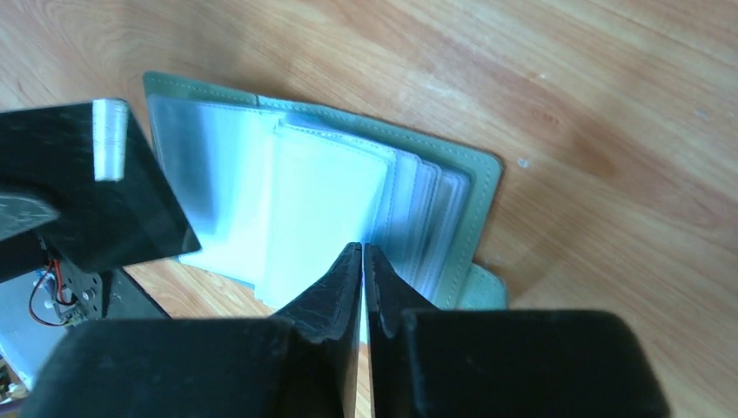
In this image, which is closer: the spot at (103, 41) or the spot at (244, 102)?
spot at (244, 102)

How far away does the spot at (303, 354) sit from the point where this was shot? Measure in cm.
3.8

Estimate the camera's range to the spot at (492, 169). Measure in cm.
12.5

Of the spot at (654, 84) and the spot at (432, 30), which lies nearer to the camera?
spot at (654, 84)

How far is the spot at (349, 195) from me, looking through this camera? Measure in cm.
14.4

